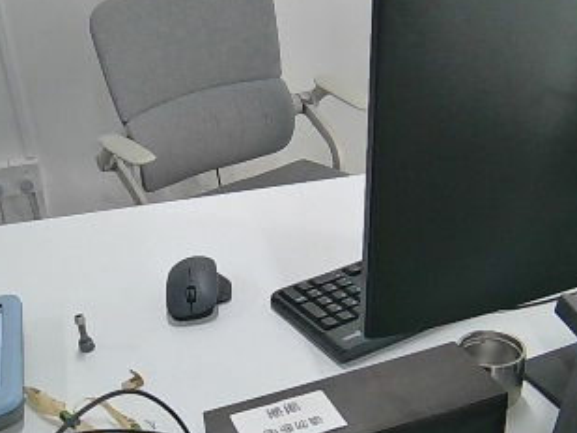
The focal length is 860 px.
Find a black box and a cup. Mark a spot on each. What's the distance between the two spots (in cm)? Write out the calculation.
Black box: pixel (430, 405), depth ≈ 67.1 cm
Cup: pixel (499, 351), depth ≈ 75.8 cm
Offset in the image plane ≈ 9.4 cm
Depth offset = 75.8 - 67.1 = 8.7 cm
Straight-line distance = √(offset in the image plane² + depth offset²) = √(9.4² + 8.7²) = 12.8 cm
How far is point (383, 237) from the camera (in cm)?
58.2
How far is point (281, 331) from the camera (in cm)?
90.4
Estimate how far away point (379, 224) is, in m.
0.576
